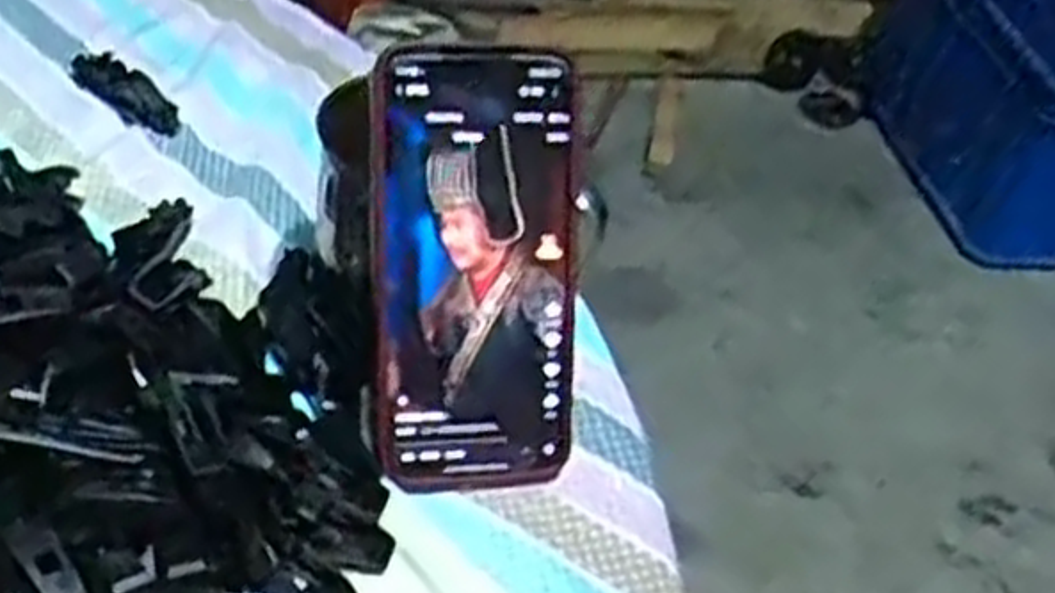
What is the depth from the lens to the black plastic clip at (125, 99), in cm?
62.7
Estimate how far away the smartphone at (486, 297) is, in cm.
45.0
